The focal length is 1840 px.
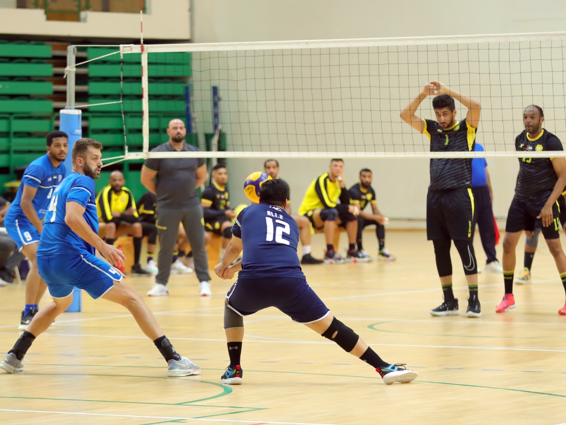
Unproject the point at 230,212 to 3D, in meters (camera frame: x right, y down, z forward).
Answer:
(-0.76, 0.00, 26.61)

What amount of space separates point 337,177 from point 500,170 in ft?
37.9

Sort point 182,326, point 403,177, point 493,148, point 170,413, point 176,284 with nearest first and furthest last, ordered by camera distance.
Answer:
point 170,413, point 182,326, point 176,284, point 493,148, point 403,177

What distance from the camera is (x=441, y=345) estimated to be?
42.1 ft

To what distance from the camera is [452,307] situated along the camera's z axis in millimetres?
15882

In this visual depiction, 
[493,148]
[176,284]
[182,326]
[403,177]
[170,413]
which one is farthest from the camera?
[403,177]

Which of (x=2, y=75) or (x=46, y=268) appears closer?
(x=46, y=268)

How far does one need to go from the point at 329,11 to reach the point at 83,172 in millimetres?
29606

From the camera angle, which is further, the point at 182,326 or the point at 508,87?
the point at 508,87

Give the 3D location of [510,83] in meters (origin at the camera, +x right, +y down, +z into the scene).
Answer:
(4.34, -2.46, 35.02)

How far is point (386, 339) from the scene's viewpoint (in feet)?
43.9

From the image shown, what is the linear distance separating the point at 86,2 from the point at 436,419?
32.2m

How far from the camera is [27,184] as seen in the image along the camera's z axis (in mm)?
14819

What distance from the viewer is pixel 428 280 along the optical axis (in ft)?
72.5

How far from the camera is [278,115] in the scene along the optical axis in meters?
39.1

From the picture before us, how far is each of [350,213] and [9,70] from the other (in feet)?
44.3

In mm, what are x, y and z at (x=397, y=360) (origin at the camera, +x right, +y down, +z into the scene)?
(732, 941, 11699)

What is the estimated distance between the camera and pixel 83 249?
1094 cm

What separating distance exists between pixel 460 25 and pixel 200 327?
23914 mm

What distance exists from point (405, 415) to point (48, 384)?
2.79 meters

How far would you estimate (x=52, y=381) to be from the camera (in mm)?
10604

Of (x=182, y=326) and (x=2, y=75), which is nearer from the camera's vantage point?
(x=182, y=326)

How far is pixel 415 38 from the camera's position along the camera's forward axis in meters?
14.9
